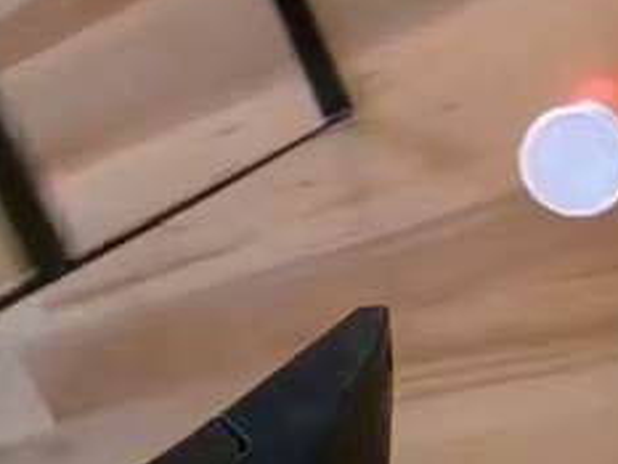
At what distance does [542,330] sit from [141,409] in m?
0.166

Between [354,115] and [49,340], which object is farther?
[49,340]

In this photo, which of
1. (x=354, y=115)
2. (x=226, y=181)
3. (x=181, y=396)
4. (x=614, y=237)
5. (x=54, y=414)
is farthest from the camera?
(x=54, y=414)

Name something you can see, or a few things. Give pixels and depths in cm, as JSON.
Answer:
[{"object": "white cap", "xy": [576, 157], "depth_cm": 19.6}]

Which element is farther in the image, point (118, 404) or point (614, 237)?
point (118, 404)

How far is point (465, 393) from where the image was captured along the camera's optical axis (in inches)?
11.78

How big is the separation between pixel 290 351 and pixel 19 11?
155 millimetres

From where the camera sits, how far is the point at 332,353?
91 mm

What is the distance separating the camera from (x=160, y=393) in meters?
0.353

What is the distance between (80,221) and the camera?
34.2 cm

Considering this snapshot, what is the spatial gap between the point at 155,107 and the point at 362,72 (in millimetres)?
79

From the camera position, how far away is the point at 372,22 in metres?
0.272

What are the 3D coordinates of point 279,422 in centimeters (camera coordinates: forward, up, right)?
(7.5, -1.6, -0.2)

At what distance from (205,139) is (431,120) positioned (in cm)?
8.2

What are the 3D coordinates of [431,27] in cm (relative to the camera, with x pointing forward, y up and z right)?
(26.5, 6.4, 3.9)

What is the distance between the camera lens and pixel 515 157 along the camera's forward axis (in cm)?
26.6

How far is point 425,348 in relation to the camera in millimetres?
300

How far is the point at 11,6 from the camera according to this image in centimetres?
32.6
